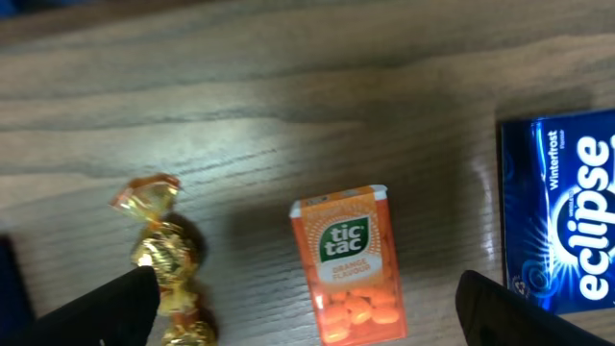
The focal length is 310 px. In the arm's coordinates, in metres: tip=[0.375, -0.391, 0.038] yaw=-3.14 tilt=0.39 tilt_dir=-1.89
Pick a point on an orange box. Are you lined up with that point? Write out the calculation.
Orange box: at (340, 219)
Spot straight below the gripper: (297, 258)
Gap right in the image ≈ 0.016 m
Gap up in the image ≈ 0.016 m
Image right, in the arm's axes = (cos(yaw), sin(yaw)) = (cos(-3.14), sin(-3.14)) = (-1.000, -0.002)
Image up, in the arm's axes = (-sin(yaw), cos(yaw)) = (0.002, -1.000)
Move = gap right · image right + gap up · image up = 0.016 · (-1.000, -0.002) + 0.016 · (0.002, -1.000) = (-0.016, -0.016) m
Target = tip + move = (0.375, -0.391) + (-0.016, -0.016) = (0.359, -0.407) m
Distance to move = √((-0.016)² + (-0.016)²) = 0.023 m
Lined up (within 0.02 m)? 0.023 ≥ 0.02, so no
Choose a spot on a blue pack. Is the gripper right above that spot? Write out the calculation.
Blue pack: at (558, 149)
Spot straight below the gripper: (297, 258)
Gap right in the image ≈ 0.093 m
Gap up in the image ≈ 0.044 m
Image right, in the arm's axes = (cos(yaw), sin(yaw)) = (cos(-3.14), sin(-3.14)) = (-1.000, -0.002)
Image up, in the arm's axes = (-sin(yaw), cos(yaw)) = (0.002, -1.000)
Move = gap right · image right + gap up · image up = 0.093 · (-1.000, -0.002) + 0.044 · (0.002, -1.000) = (-0.093, -0.044) m
Target = tip + move = (0.375, -0.391) + (-0.093, -0.044) = (0.282, -0.435) m
Distance to move = √((-0.093)² + (-0.044)²) = 0.103 m
Lined up (within 0.02 m)? 0.103 ≥ 0.02, so no
